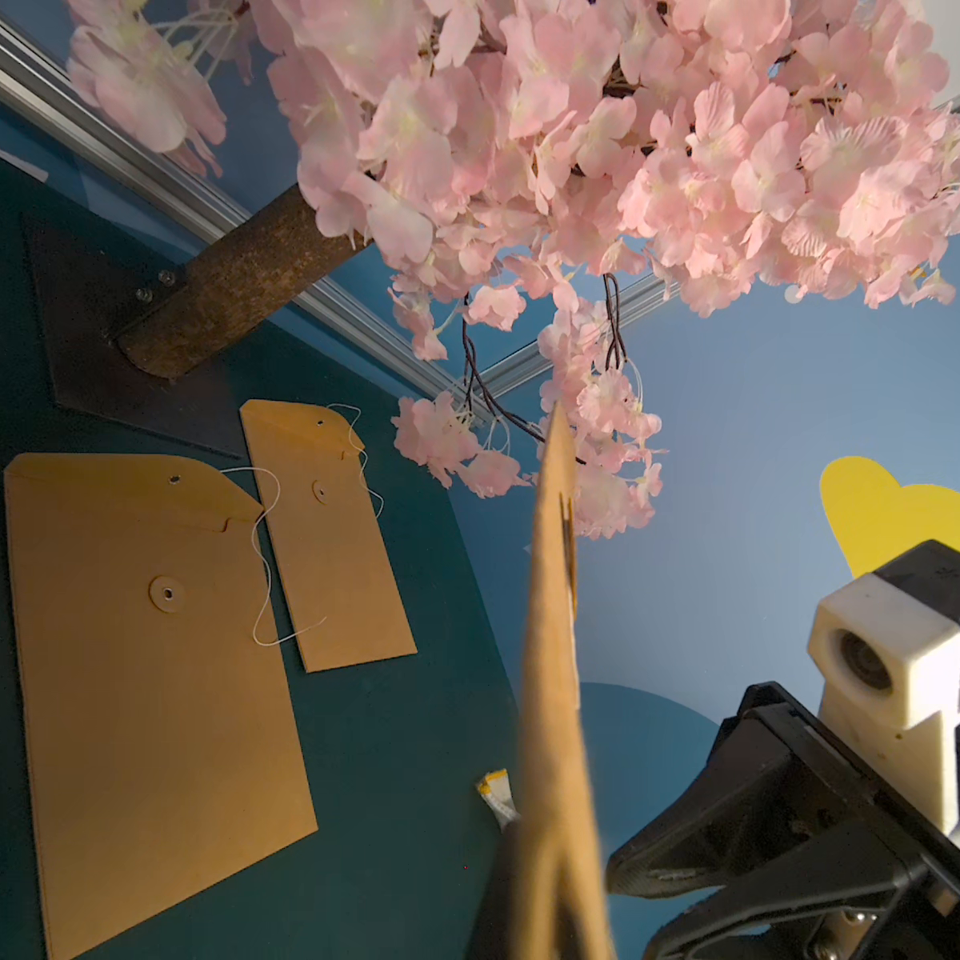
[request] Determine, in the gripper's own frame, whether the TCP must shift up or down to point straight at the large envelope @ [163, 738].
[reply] down
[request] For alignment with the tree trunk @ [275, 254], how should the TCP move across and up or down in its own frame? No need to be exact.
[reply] left: 7 inches, up: 3 inches
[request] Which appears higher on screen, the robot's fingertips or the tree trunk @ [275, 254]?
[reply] the tree trunk @ [275, 254]
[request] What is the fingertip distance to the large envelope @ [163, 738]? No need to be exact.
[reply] 12 inches
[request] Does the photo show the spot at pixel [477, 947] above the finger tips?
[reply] no
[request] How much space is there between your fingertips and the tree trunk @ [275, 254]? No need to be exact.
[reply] 15 inches
